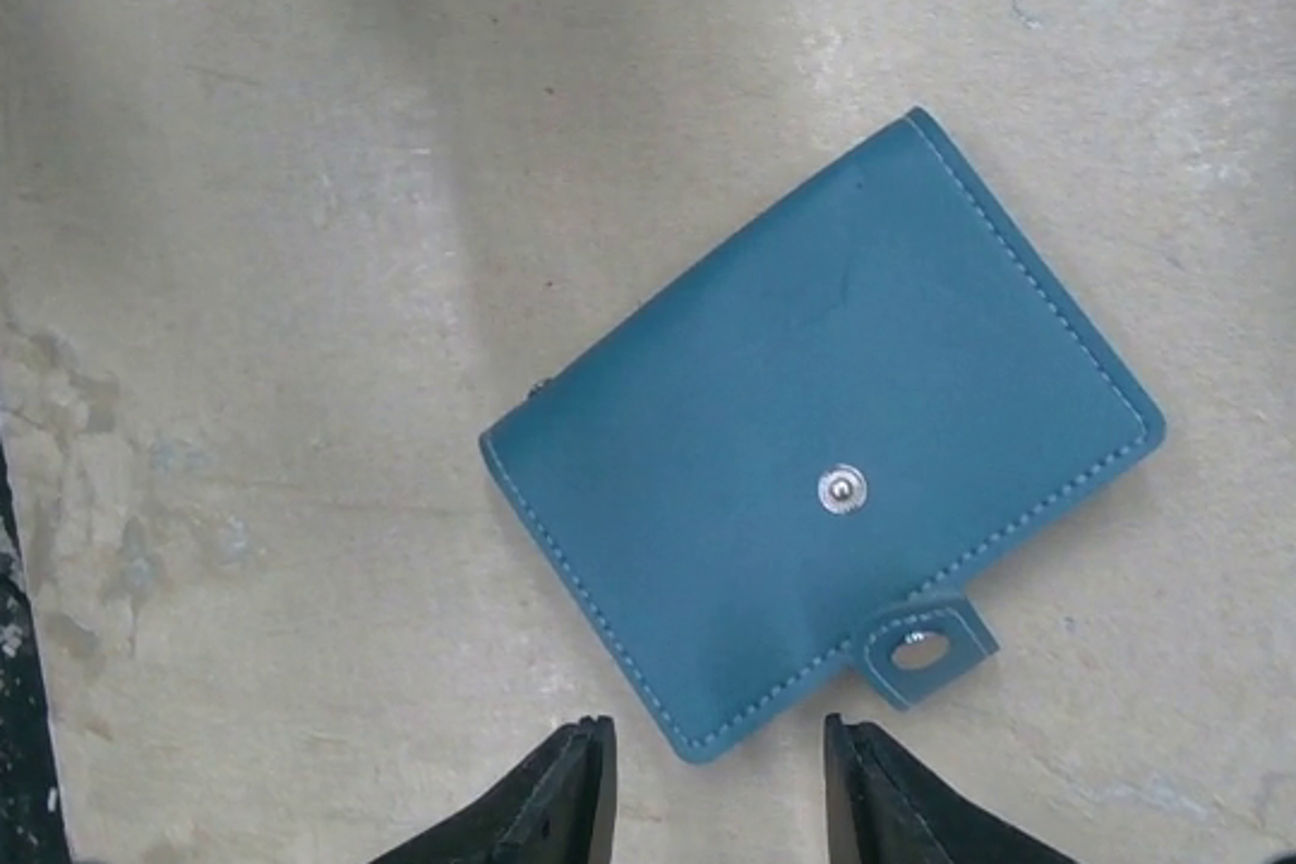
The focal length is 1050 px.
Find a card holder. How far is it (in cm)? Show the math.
Location: (860, 404)
Edge pixels: (607, 642), (1062, 289)
Apparent size = sqrt((1062 - 607)^2 + (642 - 289)^2) = 576 px
Real size ≈ 10.2 cm
Depth = focal length * real size / apparent size = 1050 * 10.2 / 576 = 18.6 cm
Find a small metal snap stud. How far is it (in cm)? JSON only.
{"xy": [846, 490], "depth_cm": 18.7}
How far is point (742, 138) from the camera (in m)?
0.210
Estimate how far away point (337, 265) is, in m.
0.224
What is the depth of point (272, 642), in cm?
22.7
